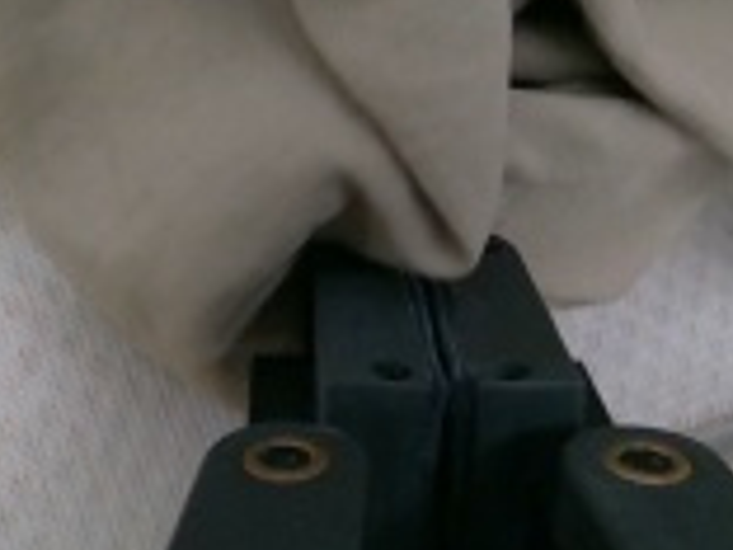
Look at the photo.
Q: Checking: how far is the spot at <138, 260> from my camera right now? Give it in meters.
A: about 0.094 meters
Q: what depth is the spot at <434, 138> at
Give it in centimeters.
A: about 9.0 centimeters
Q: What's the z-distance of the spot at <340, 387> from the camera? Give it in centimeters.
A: about 7.8 centimeters
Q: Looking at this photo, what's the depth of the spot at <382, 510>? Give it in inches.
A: about 3.2 inches
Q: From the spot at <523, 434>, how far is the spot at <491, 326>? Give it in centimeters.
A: about 1.2 centimeters
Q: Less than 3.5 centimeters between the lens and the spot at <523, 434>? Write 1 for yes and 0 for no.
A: 0
